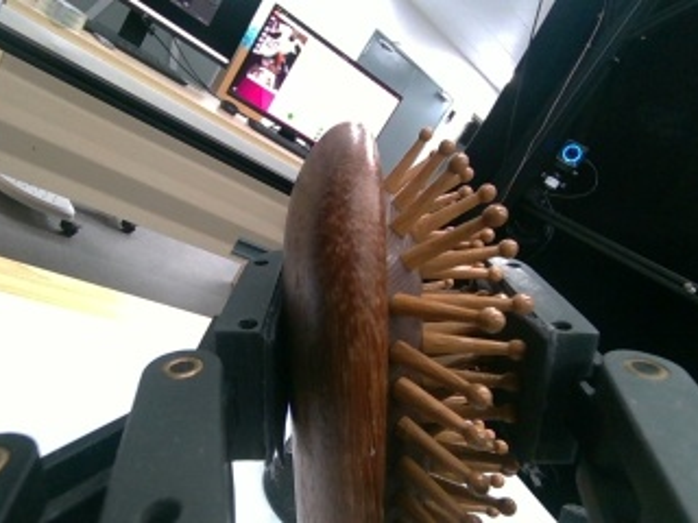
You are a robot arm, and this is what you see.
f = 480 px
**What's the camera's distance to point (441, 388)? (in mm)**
86 mm, roughly.

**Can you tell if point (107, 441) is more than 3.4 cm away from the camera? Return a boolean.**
true

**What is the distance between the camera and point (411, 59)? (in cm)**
Somewhere near 472.9 cm.

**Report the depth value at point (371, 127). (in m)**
Point (371, 127) sits about 1.955 m away.

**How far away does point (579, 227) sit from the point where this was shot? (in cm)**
Roughly 141.5 cm from the viewpoint.

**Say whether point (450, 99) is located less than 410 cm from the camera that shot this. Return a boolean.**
false

